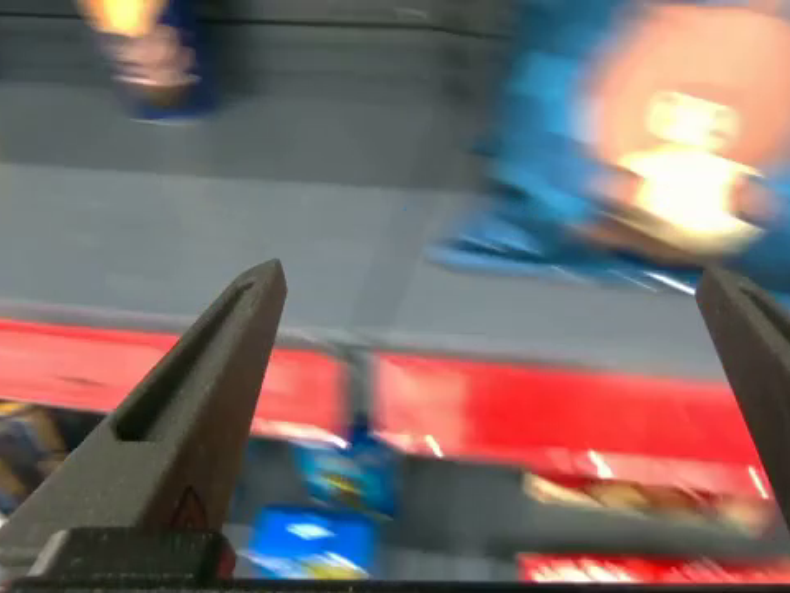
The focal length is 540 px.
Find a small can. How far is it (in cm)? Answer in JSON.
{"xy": [153, 46], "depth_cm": 37.0}
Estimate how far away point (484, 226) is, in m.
0.267
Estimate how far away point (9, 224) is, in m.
0.298
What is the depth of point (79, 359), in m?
0.245
